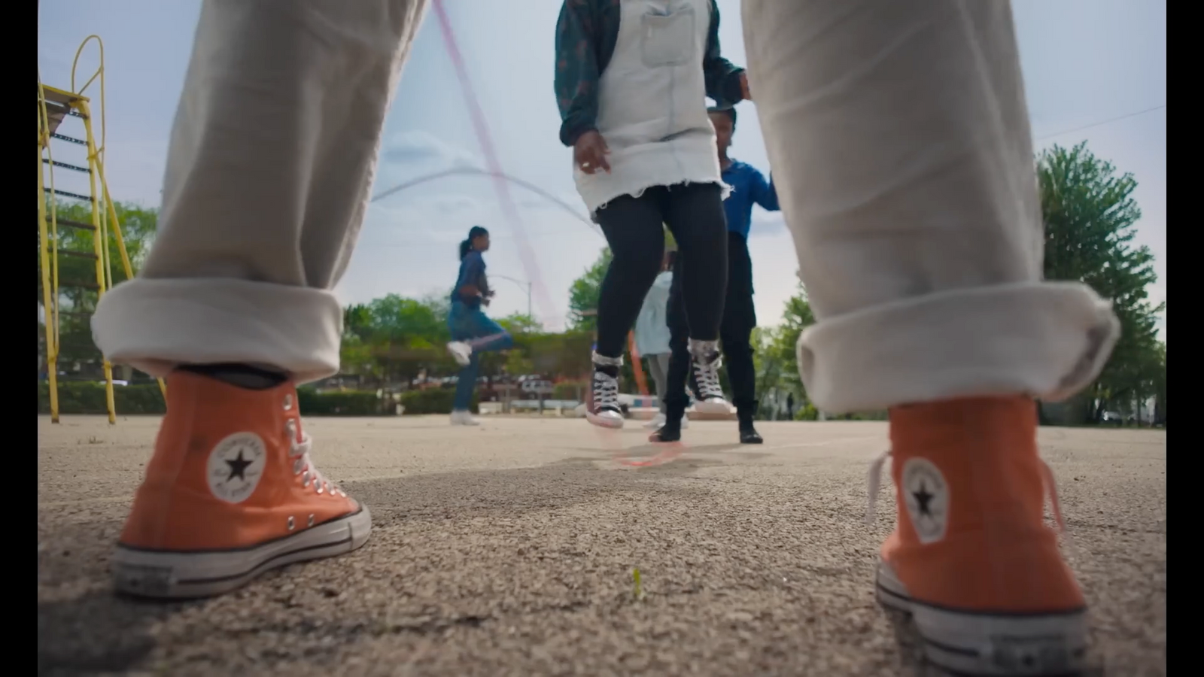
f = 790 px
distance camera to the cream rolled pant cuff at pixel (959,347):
465 millimeters.
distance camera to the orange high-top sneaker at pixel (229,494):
575 millimeters.
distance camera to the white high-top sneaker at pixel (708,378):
1940 millimeters.
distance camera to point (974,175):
486 millimeters.
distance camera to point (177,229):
563 millimeters.
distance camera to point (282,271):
595 millimeters.
